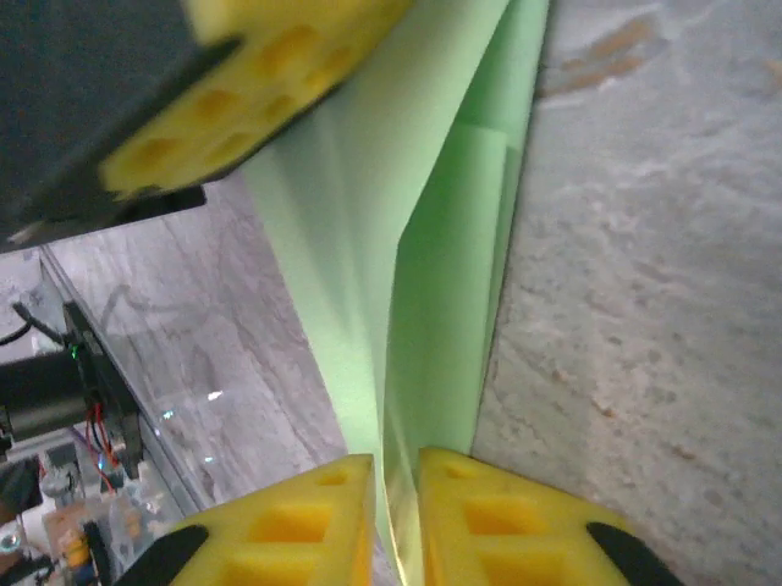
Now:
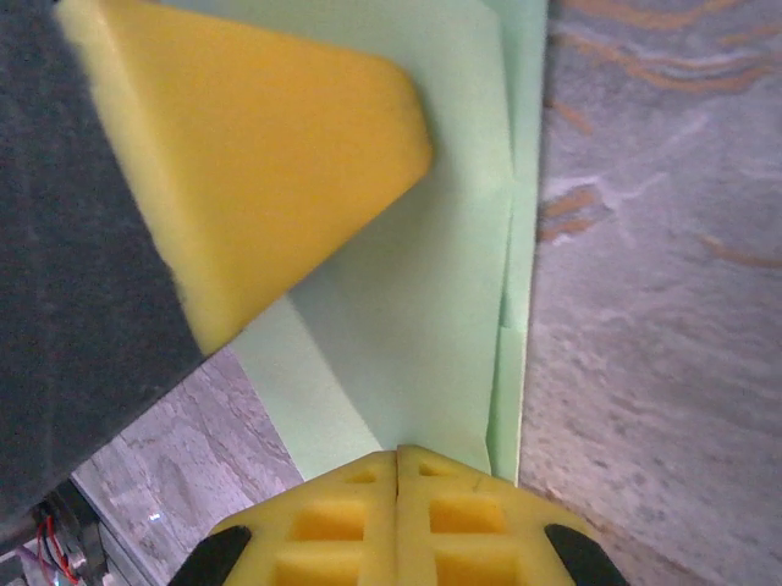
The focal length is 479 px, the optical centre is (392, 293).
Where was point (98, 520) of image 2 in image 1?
[138, 412]
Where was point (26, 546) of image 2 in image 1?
[76, 428]
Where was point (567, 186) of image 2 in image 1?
[623, 17]
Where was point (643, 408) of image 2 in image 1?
[670, 275]
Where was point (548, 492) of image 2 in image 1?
[555, 373]
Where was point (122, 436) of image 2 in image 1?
[162, 326]
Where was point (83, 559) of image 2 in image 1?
[123, 444]
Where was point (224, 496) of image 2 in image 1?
[246, 384]
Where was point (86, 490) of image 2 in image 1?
[130, 382]
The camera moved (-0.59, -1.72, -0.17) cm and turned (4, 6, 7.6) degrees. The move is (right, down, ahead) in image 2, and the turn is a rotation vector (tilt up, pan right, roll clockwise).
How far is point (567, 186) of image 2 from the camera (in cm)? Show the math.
Same point in image 1: (623, 17)
Lens distortion: small
With the camera's turn undone = (623, 17) rotated by (-4, -6, -7.6) degrees = (524, 47)
Shift in y = 47 - 186 = -139 px
Pixels from centre = 47 - 293 = -246 px
Depth = (focal length * move down - pixels from centre * move ahead) / shift = (479 * (-1.72) - (-246) * (-0.17)) / (-139) = (-823.88 - 41.82) / (-139) = -865.7 / (-139) = 6.2 cm
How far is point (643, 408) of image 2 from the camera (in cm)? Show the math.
Same point in image 1: (670, 275)
Lens distortion: small
With the camera's turn undone = (670, 275) rotated by (-4, -6, -7.6) degrees = (604, 277)
Shift in y = 277 - 408 = -131 px
Pixels from centre = 277 - 293 = -16 px
Depth = (focal length * move down - pixels from centre * move ahead) / shift = (479 * (-1.72) - (-16) * (-0.17)) / (-131) = (-823.88 - 2.72) / (-131) = -826.6 / (-131) = 6.3 cm
